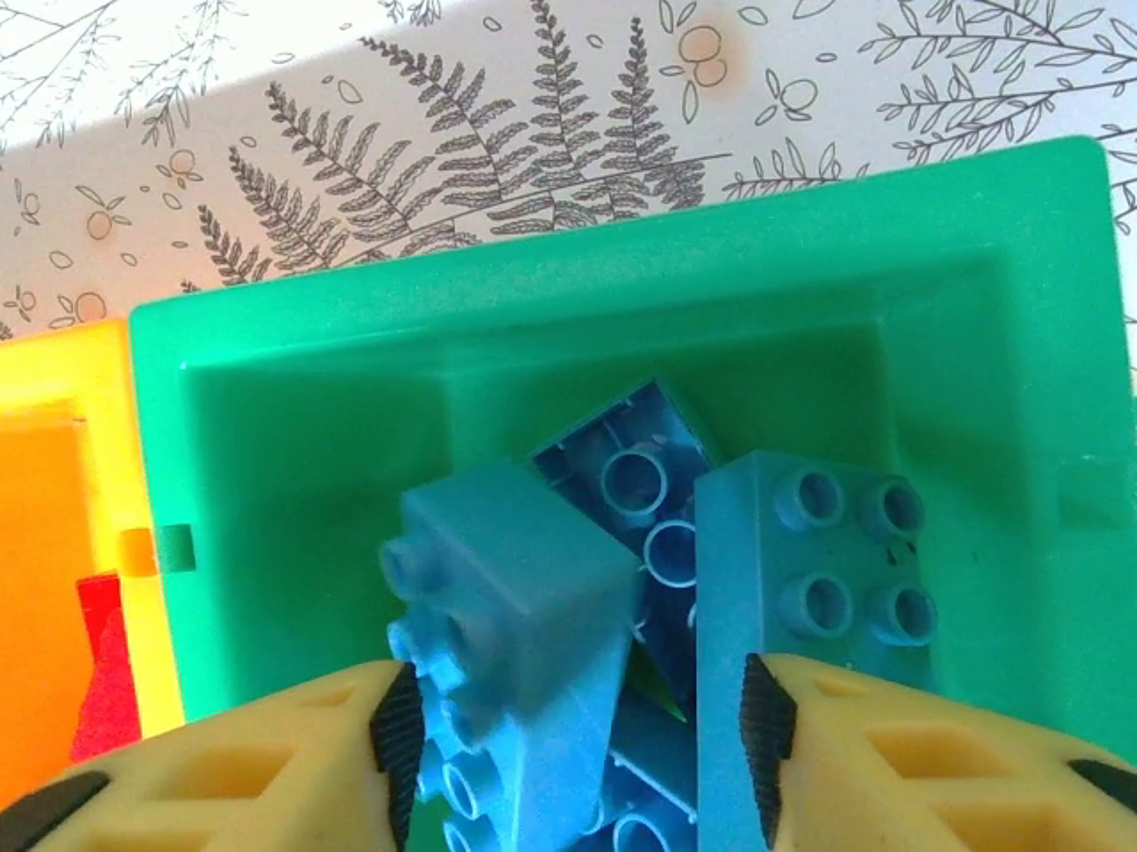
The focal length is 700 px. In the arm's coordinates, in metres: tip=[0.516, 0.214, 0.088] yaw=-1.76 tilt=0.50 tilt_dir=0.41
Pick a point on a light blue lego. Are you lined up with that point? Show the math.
Light blue lego: pixel (519, 590)
Where the gripper would land: (610, 649)
Error right in the picture ≈ -0.011 m
Error up in the picture ≈ 0.011 m
Picture right, in the arm's axes = (cos(yaw), sin(yaw)) = (cos(-1.76), sin(-1.76)) = (-0.188, -0.982)
Picture up, in the arm's axes = (-sin(yaw), cos(yaw)) = (0.982, -0.188)
Move = error right × picture right + error up × picture up = -0.011 × (-0.188, -0.982) + 0.011 × (0.982, -0.188) = (0.013, 0.009) m
New position = tip + move = (0.516, 0.214) + (0.013, 0.009) = (0.529, 0.223) m
Length of the move = √(0.013² + 0.009²) = 0.016 m
Lined up (within 0.02 m)? 0.016 < 0.02, so yes
